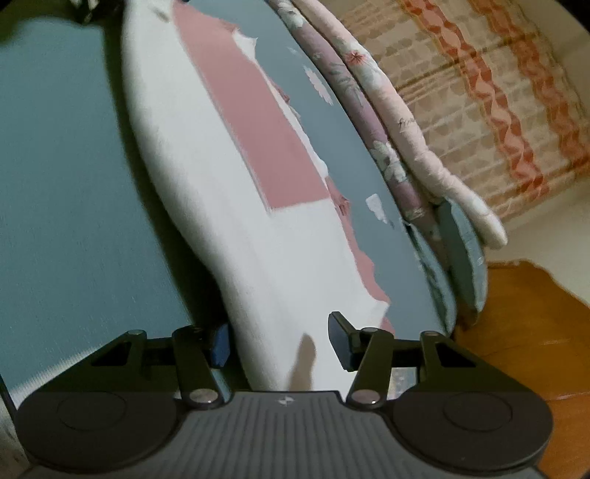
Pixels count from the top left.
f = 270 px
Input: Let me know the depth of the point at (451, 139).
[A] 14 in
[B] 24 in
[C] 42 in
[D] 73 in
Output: D
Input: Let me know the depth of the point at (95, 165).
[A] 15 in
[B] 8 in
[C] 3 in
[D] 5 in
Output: D
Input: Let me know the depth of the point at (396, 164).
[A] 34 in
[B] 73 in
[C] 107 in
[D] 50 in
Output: A
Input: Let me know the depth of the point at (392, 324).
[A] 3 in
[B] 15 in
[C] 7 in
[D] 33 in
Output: B
